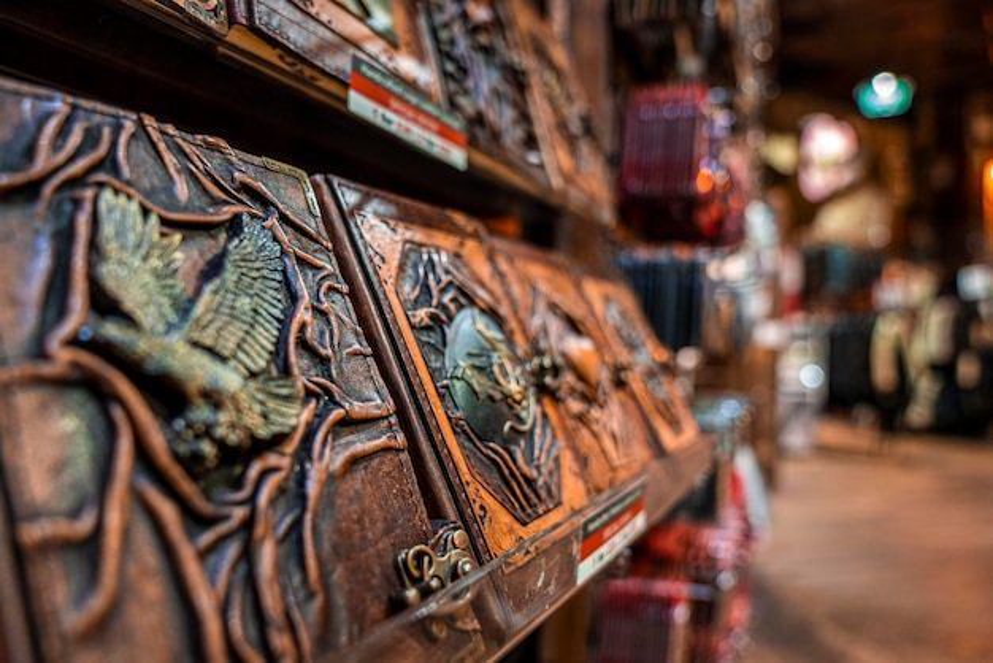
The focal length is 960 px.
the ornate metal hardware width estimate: 3.1 cm
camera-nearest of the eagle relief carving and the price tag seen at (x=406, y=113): the eagle relief carving
